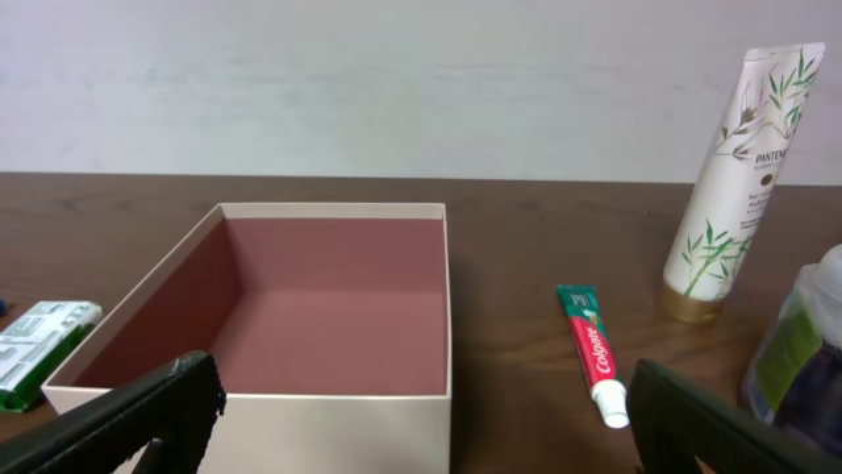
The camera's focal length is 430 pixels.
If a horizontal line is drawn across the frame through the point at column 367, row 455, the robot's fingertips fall above it.
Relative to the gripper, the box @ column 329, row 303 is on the left.
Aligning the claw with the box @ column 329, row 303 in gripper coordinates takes 8 centimeters left and 14 centimeters down.
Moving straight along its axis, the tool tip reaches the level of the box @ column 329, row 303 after 25 centimeters.
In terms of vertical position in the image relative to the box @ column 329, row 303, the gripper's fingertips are further down.
